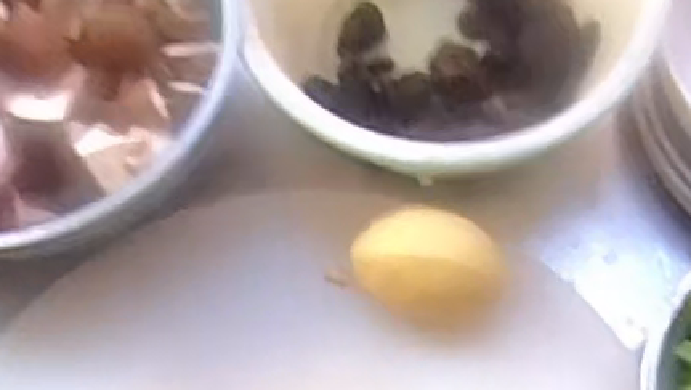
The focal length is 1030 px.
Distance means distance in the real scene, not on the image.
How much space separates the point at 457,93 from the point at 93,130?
0.19m

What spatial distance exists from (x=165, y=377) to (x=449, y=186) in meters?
0.18

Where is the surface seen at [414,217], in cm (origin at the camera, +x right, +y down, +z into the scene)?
(3.4, 1.1, 50.4)

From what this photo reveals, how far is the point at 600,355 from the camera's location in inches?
20.31

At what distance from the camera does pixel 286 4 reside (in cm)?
57.8

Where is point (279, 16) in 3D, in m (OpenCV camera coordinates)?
(-0.035, -0.098, 0.576)

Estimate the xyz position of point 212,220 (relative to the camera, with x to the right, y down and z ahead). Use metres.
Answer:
(-0.070, 0.014, 0.550)

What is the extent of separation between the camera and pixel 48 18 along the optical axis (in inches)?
22.00

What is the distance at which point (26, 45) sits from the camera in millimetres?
556

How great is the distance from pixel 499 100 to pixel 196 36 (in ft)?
0.56

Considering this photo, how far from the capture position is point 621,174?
576mm

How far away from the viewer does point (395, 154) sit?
49.3 centimetres

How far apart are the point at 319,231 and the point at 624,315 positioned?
16.5cm

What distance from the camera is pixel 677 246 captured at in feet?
1.81

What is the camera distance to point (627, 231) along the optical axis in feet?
1.82

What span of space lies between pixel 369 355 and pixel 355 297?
1.23 inches

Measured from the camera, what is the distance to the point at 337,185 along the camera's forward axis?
54.9 cm
